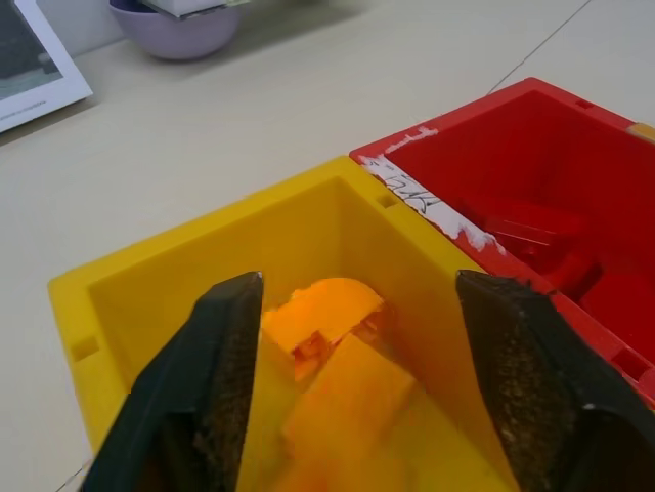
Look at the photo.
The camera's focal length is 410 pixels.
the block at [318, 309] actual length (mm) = 45
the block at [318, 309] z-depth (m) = 0.171
